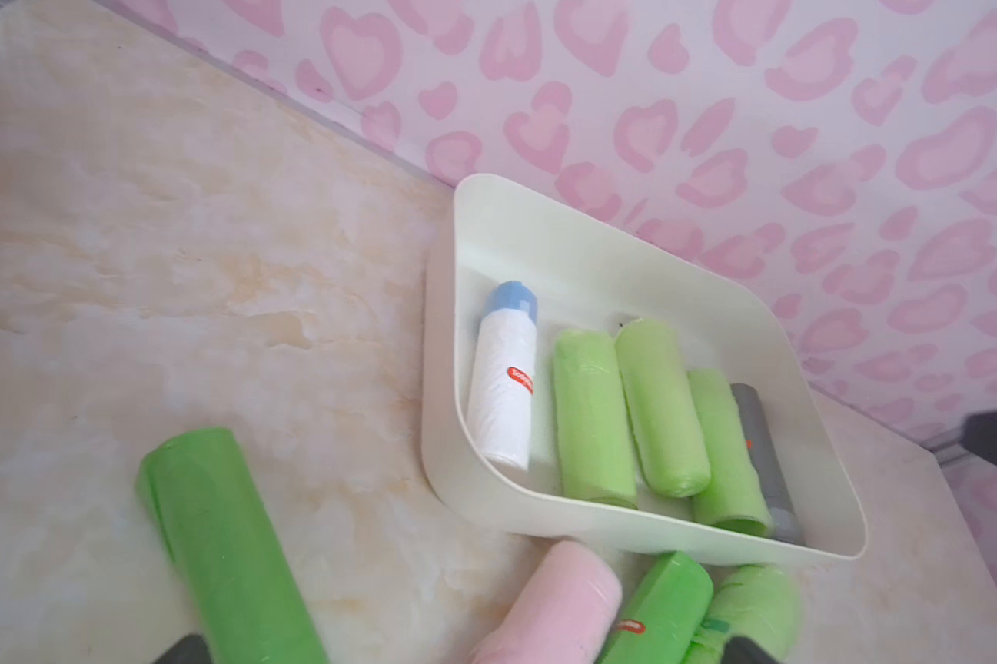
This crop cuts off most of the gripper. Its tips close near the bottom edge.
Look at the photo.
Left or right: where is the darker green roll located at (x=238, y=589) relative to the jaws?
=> left
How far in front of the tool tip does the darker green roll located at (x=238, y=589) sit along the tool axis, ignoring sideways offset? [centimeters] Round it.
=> 10
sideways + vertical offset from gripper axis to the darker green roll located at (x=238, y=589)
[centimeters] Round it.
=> left: 10; down: 9
